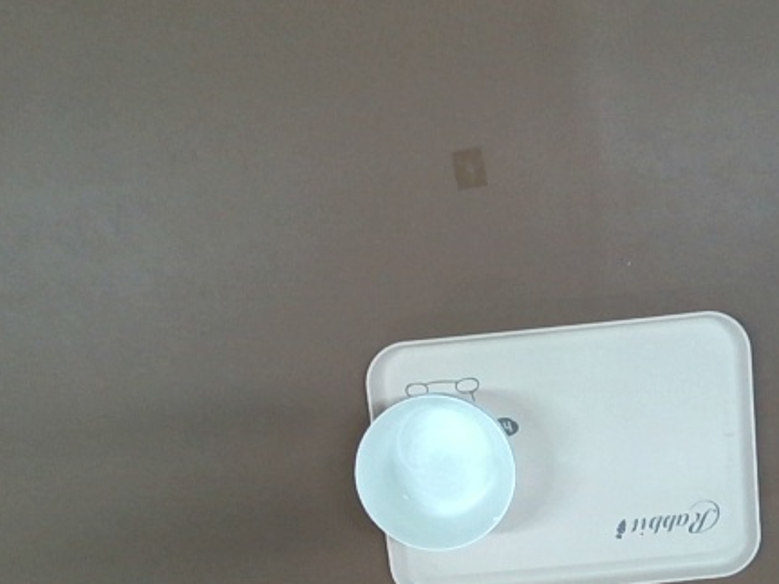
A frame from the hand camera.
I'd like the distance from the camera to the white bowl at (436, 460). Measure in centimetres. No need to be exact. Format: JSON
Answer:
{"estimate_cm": 56}
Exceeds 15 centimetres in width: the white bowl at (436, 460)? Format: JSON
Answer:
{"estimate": false}
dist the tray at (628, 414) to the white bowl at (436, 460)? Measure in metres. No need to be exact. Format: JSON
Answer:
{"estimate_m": 0.16}
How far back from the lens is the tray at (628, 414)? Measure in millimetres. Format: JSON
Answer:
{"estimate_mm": 566}
